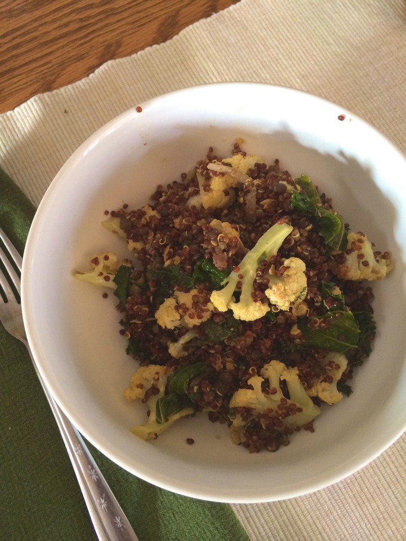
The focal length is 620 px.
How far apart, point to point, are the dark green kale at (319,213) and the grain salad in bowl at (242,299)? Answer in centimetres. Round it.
5 cm.
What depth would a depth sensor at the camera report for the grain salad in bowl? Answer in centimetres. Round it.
25 cm.
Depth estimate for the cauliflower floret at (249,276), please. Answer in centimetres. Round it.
25 cm.
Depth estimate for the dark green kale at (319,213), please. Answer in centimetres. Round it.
26 cm.
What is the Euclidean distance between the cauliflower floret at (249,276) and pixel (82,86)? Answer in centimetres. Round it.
14 cm.
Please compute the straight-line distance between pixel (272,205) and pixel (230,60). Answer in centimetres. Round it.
10 cm.
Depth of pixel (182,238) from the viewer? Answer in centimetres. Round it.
27 cm.
